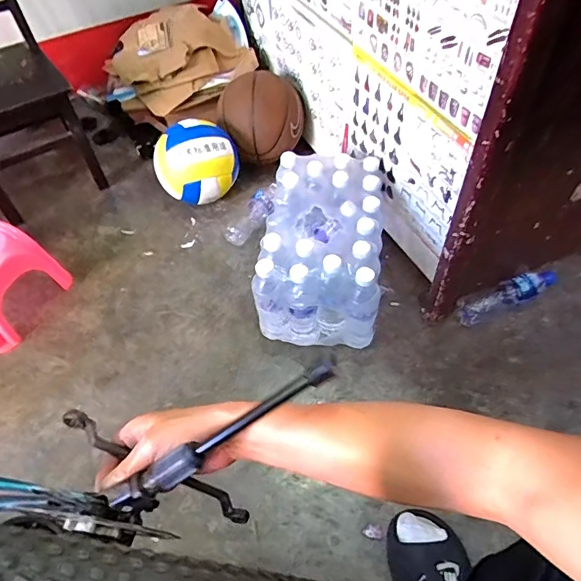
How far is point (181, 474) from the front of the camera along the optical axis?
1.349 ft

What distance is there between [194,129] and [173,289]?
0.393 meters

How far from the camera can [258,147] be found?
1.223 m

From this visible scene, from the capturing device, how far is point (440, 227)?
0.920 m

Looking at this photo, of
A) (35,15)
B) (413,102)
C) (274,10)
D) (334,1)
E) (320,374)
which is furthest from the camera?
(35,15)

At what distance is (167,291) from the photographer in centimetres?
110.4

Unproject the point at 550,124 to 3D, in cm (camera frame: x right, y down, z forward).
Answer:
(37.6, -24.0, 68.2)

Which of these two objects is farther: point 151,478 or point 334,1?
point 334,1

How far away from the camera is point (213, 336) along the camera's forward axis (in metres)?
1.023

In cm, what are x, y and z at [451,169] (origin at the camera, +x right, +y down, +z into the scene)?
(27.8, -21.0, 81.5)

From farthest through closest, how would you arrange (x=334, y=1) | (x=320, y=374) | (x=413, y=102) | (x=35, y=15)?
(x=35, y=15) → (x=334, y=1) → (x=413, y=102) → (x=320, y=374)

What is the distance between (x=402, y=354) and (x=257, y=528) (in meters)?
0.430

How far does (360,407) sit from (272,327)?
566 millimetres

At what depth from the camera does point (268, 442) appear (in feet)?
1.417

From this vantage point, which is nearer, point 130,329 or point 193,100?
point 130,329

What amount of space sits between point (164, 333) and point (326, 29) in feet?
2.453

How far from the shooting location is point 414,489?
37.1cm

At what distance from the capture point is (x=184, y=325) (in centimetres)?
104.3

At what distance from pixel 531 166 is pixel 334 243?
34.3 cm

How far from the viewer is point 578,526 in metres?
0.282

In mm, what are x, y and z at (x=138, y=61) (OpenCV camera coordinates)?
(-429, -644, 1328)

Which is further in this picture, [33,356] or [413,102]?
[33,356]

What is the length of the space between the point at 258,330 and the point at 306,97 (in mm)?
638
